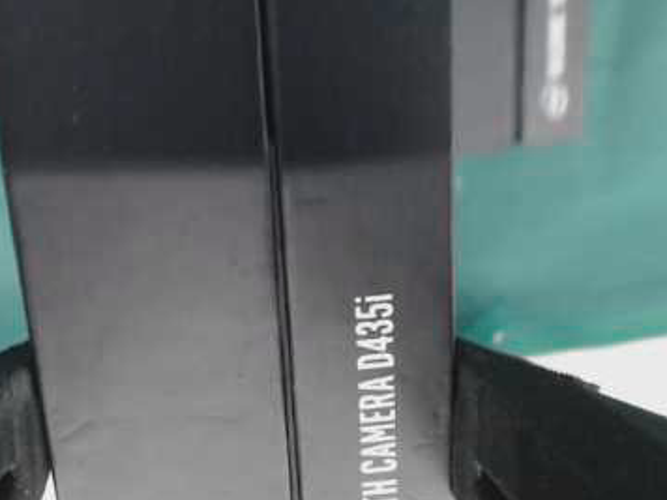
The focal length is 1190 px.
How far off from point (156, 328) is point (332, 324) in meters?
0.023

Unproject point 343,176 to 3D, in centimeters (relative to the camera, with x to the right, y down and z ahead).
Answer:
(0.1, -0.9, 14.8)

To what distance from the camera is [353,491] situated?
0.536ft

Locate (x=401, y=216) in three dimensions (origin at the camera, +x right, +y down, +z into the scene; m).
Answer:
(0.008, -0.004, 0.150)

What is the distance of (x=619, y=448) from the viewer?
113 mm

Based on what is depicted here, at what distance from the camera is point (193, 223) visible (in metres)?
0.148

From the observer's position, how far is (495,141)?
0.383 meters

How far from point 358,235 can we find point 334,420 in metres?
0.026

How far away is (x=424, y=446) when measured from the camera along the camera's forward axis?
0.531 ft

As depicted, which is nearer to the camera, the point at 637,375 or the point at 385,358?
the point at 385,358

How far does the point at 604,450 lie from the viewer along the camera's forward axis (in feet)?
0.373

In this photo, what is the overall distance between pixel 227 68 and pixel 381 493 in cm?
6.2

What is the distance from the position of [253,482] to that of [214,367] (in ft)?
0.060

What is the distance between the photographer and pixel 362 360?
15.7cm

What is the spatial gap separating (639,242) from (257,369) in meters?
0.383

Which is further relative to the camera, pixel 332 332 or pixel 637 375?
pixel 637 375

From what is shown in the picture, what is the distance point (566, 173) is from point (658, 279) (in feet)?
0.235

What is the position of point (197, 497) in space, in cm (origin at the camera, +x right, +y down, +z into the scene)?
(-1.9, 3.4, 16.1)

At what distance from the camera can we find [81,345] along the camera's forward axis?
152mm

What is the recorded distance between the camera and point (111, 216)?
0.480 ft
